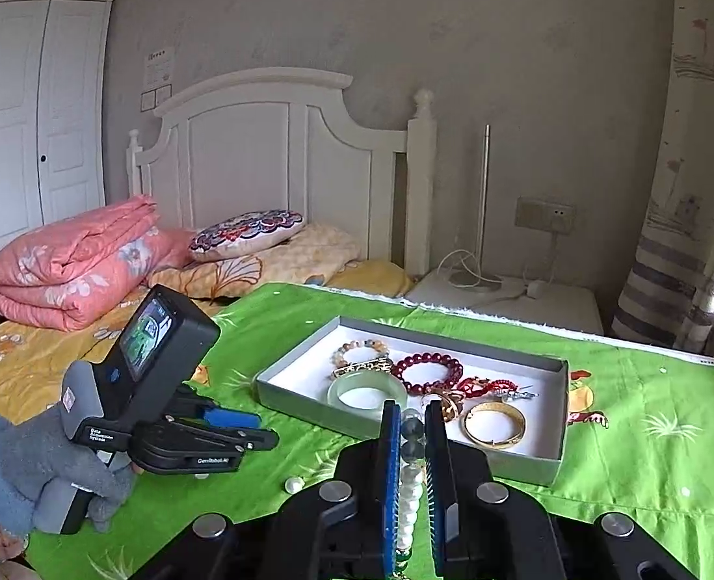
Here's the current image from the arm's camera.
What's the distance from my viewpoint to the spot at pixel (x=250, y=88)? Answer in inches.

~52.3 inches

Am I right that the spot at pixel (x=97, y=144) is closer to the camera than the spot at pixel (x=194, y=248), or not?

No

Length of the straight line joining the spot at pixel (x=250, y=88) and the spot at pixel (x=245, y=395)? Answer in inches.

~51.0 inches

